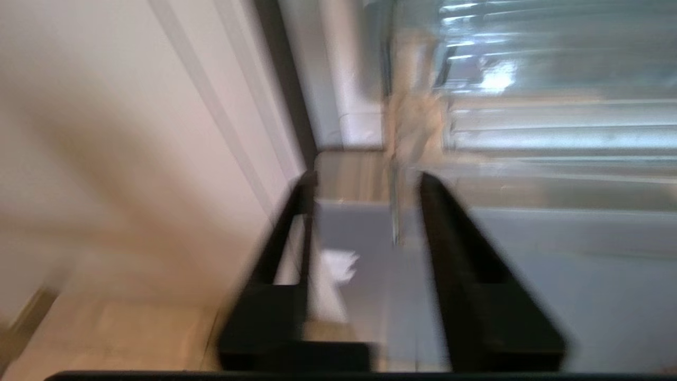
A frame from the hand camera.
The surface at x=368, y=178 appears at a camera distance of 13.5in.
In camera coordinates, the surface at x=134, y=16 has a depth of 11.0in.
Relative to the camera, the surface at x=120, y=72 sits at a depth of 12.9in.
The estimated distance from the surface at x=564, y=51 to the surface at x=120, y=72 is 15.2in.
The camera is separated from the surface at x=35, y=185 by 20.5in.
The surface at x=92, y=266 appears at a camera distance of 30.8in.
In this image, the depth of the surface at x=564, y=51 is roughly 11.0in.
The z-distance from the camera to the surface at x=180, y=32 is 11.2in.
